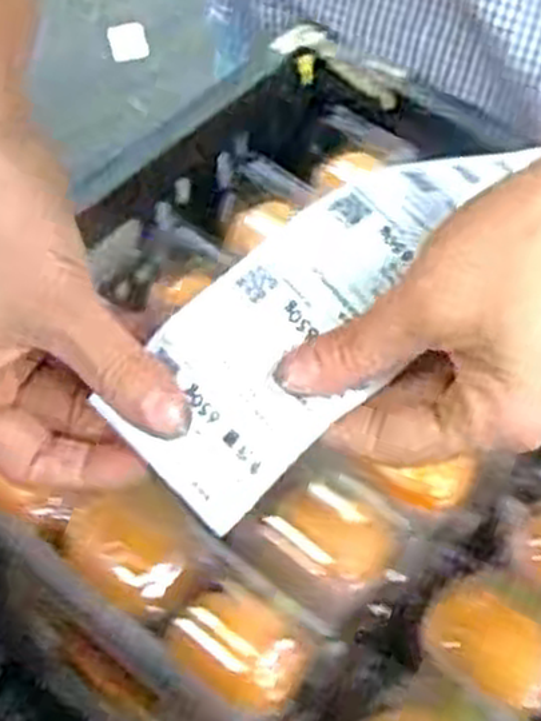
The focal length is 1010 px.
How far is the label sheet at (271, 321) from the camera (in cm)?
33.7
